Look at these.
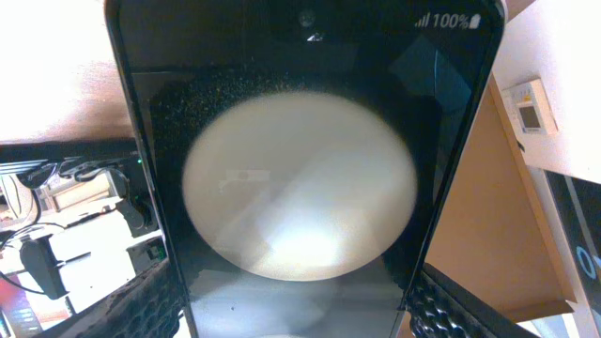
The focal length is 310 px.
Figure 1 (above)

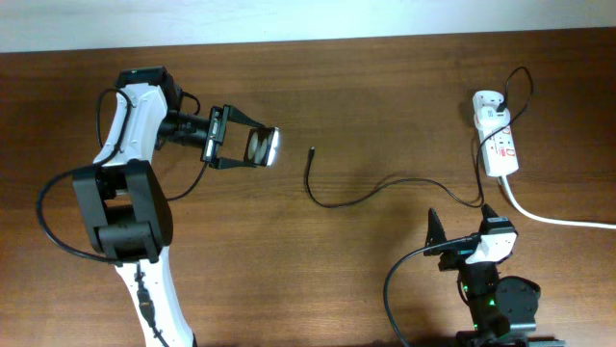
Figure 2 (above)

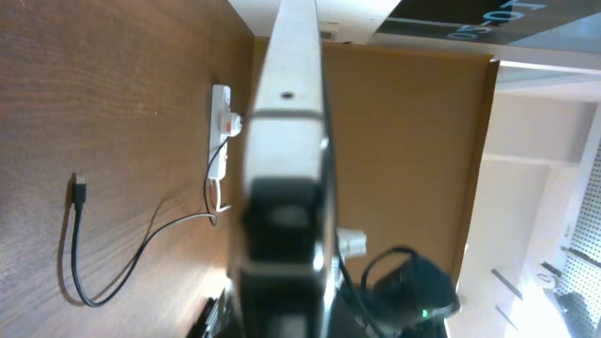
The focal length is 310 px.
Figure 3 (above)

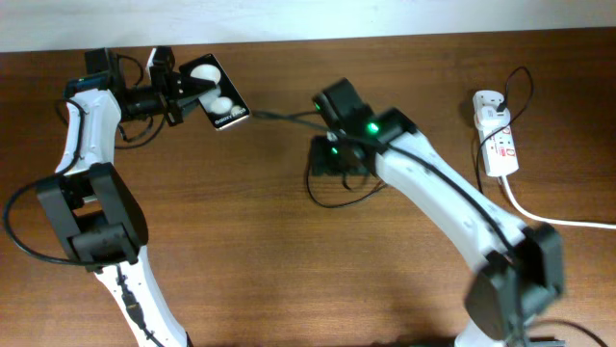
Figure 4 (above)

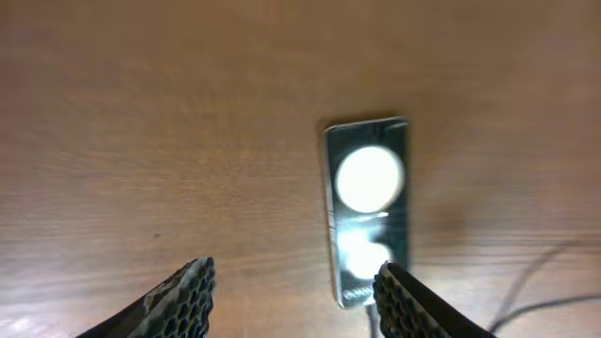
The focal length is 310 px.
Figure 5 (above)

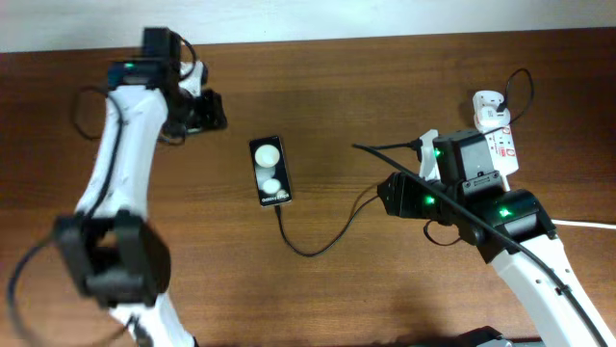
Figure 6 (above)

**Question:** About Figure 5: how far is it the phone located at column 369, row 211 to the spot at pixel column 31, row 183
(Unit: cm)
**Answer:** 24.3 cm.

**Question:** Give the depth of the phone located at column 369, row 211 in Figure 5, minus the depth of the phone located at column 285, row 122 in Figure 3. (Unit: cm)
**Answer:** 18.8 cm.

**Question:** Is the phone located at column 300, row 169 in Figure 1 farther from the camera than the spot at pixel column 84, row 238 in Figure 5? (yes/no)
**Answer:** No.

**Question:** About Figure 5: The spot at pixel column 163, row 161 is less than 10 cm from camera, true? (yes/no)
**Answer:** No.

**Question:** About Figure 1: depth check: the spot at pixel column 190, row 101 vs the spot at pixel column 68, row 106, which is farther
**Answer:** The spot at pixel column 68, row 106.

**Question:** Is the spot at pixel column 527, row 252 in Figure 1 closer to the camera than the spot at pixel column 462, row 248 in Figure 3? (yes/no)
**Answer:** Yes.

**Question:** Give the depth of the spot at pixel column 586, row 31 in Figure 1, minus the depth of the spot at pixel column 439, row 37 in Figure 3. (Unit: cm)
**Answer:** -50.0 cm.

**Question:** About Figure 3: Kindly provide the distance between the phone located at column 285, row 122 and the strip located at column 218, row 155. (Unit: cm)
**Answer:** 62.6 cm.

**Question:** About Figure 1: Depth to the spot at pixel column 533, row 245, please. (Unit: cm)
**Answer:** 86.6 cm.

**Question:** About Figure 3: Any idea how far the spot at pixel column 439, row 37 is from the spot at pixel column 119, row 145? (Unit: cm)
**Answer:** 99.3 cm.

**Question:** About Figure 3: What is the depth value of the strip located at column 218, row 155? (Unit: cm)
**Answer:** 66.5 cm.

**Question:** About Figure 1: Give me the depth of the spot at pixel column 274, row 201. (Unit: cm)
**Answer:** 7.4 cm.

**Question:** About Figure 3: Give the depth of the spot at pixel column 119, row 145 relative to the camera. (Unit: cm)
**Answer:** 34.7 cm.

